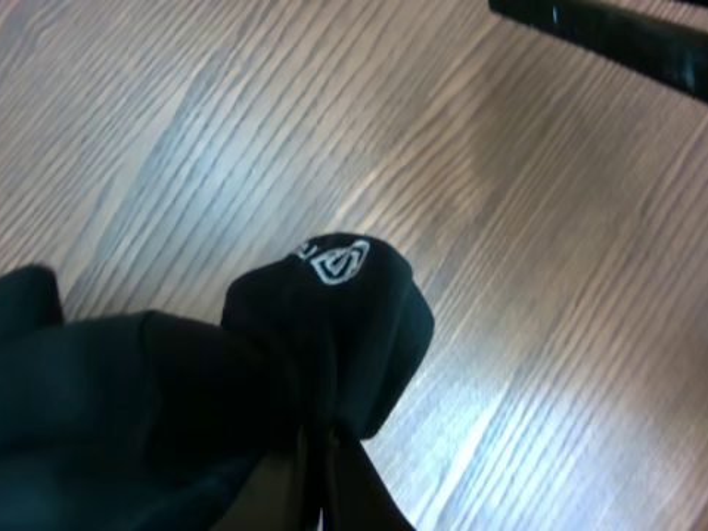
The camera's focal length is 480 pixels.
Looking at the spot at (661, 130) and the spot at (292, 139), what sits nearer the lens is the spot at (292, 139).
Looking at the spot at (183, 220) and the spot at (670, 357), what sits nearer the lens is the spot at (183, 220).
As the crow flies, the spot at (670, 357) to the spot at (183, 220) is 13.8 inches.
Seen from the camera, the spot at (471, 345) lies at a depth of 12.8 inches.
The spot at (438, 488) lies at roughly 12.7 inches from the camera.
